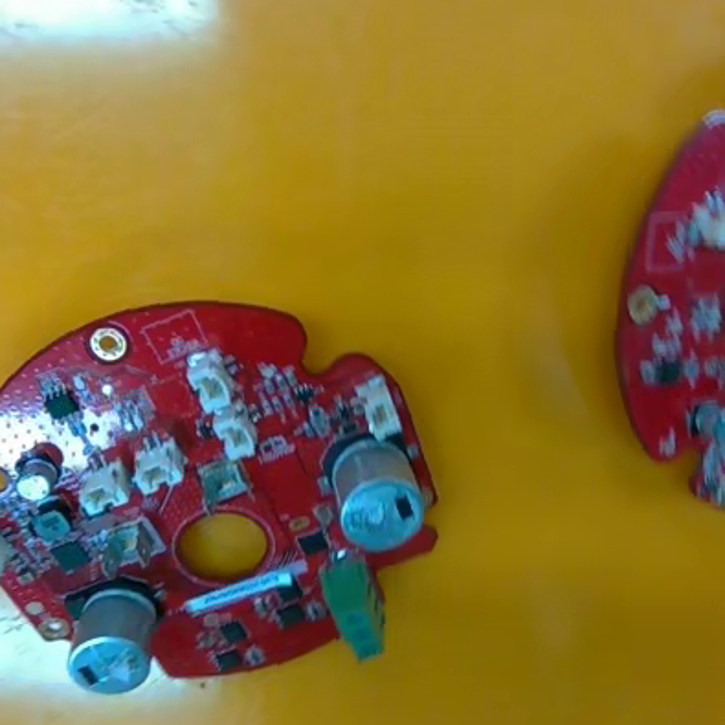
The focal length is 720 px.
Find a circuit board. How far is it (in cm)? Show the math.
Position in the image: (103, 454)
Edge pixels: (4, 490), (434, 490)
Size in the image = 434 − 4 = 430 px
True size ≈ 8.6 cm
Depth = focal length × true size / size in the image = 720 × 8.6 / 430 = 14.4 cm
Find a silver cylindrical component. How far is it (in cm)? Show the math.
Position in the image: (375, 494)
Edge pixels: (368, 441), (389, 547)
Size in the image = √((389 − 368)² + (547 − 441)²) = 108 px
True size ≈ 2.1 cm
Depth = focal length × true size / size in the image = 720 × 2.1 / 108 = 14.0 cm
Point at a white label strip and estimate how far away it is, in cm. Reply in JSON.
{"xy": [246, 588], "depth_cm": 15.8}
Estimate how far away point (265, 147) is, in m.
0.131
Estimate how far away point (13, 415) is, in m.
0.134
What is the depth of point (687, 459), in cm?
16.2
